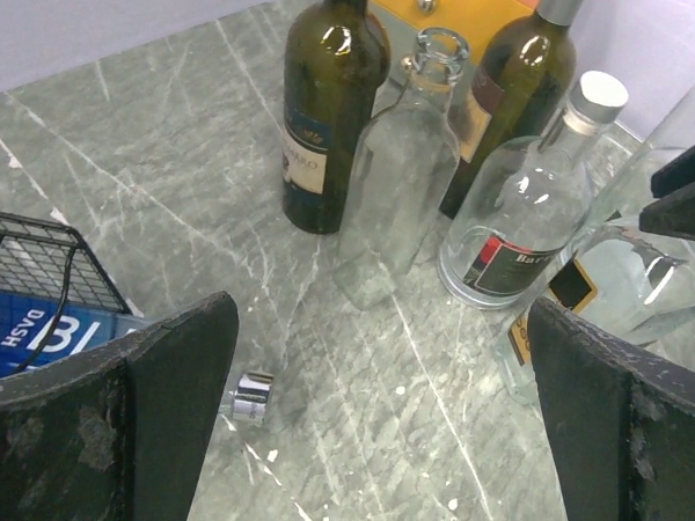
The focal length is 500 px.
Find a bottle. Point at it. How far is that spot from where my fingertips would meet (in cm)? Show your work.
Where the fingertips would meet: at (380, 305), depth ≈ 14.9 cm
Bottle: at (335, 74), depth ≈ 33.4 cm
Ahead = object depth - fingertip depth = 33.4 - 14.9 = 18.5 cm
Right of the fingertips ≈ -3.7 cm
Down from the fingertips ≈ -13.2 cm
Distance = sqrt(ahead^2 + right^2 + down^2) = sqrt(18.5^2 + (-3.7)^2 + (-13.2)^2) = 23.0 cm
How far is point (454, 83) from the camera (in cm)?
26.7
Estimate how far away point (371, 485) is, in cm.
37.6
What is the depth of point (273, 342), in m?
0.419
